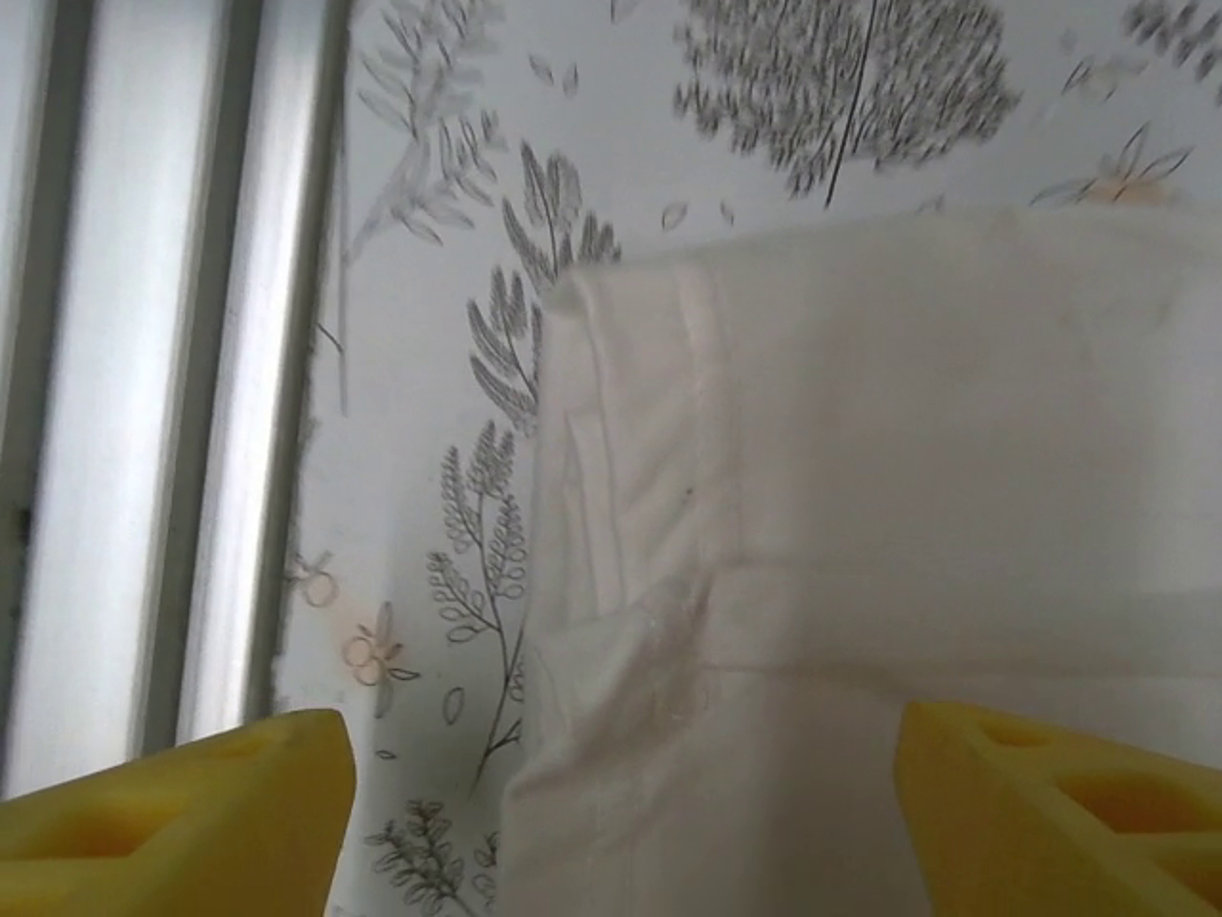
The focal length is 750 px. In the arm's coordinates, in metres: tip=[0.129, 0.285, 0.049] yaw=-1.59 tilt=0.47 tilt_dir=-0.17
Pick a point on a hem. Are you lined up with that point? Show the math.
Hem: pixel (655, 421)
Spot straight below the gripper: (610, 678)
Offset right in the image: about 0.009 m
Offset up in the image: about 0.043 m
Image right, in the arm's axes = (cos(yaw), sin(yaw)) = (cos(-1.59), sin(-1.59)) = (-0.019, -1.000)
Image up, in the arm's axes = (-sin(yaw), cos(yaw)) = (1.000, -0.019)
Move = offset right * image right + offset up * image up = 0.009 * (-0.019, -1.000) + 0.043 * (1.000, -0.019) = (0.043, -0.010) m
Goal = tip + move = (0.129, 0.285) + (0.043, -0.010) = (0.172, 0.275) m
Length of the move = sqrt(0.043^2 + (-0.010)^2) = 0.044 m
Lined up (within 0.02 m)? 0.044 >= 0.02, so no
